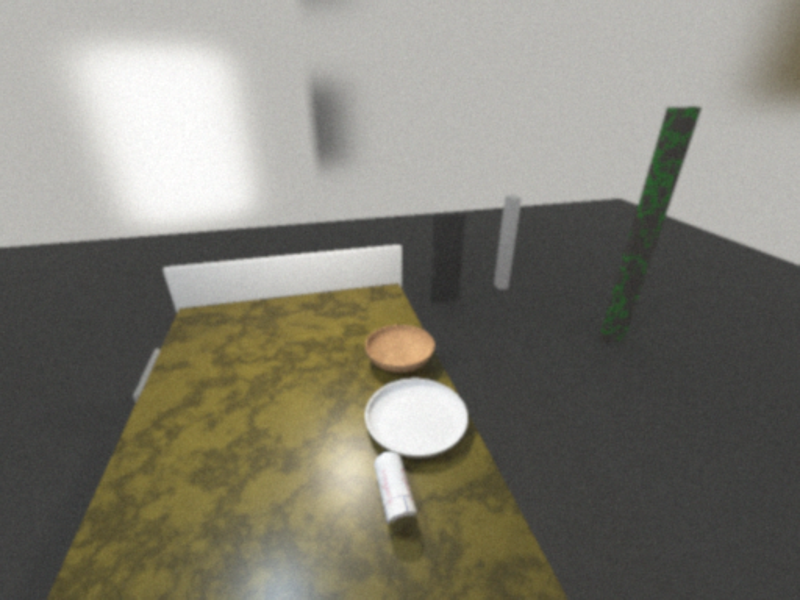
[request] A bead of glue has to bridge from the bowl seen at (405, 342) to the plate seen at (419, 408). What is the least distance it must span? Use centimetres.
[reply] 2.6 cm
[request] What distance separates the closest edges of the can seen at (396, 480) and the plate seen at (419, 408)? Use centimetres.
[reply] 1.1 cm
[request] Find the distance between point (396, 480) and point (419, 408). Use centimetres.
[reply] 24.1 cm
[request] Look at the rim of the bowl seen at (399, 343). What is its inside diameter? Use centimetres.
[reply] 18.3 cm
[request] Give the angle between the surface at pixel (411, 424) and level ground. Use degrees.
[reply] 0°
